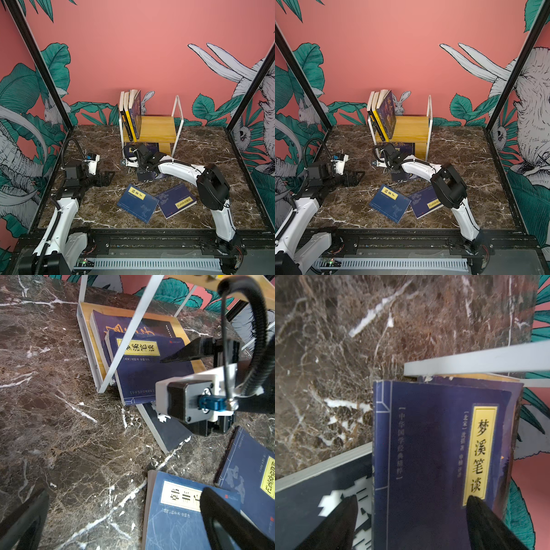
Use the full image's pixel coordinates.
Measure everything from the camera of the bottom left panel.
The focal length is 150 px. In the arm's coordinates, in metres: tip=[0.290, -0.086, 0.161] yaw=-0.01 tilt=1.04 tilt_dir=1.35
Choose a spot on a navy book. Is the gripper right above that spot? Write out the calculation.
Navy book: at (114, 322)
Spot straight below the gripper: (85, 502)
Error right in the image ≈ 0.016 m
Error up in the image ≈ 0.299 m
Image right, in the arm's axes = (cos(yaw), sin(yaw)) = (cos(-0.01), sin(-0.01)) = (1.000, -0.010)
Image up, in the arm's axes = (-sin(yaw), cos(yaw)) = (0.010, 1.000)
Move = error right × image right + error up × image up = 0.016 × (1.000, -0.010) + 0.299 × (0.010, 1.000) = (0.019, 0.299) m
New position = tip + move = (0.290, -0.086) + (0.019, 0.299) = (0.309, 0.213) m
Distance to move = √(0.019² + 0.299²) = 0.300 m
Lined up (within 0.02 m)? 0.300 ≥ 0.02, so no
